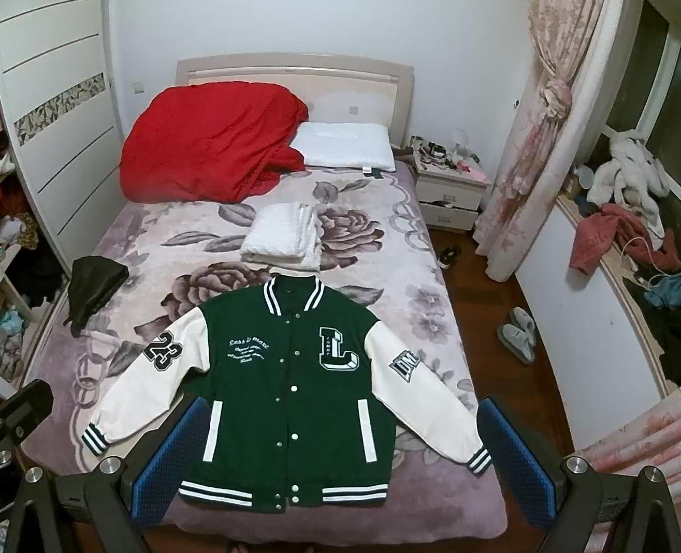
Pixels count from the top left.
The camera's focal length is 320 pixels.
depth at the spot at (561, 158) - 115.6 cm
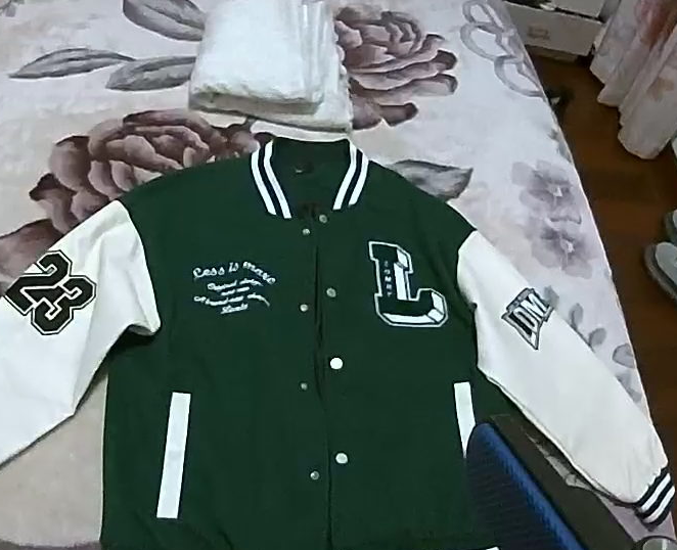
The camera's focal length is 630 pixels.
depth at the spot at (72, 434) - 68.7 cm
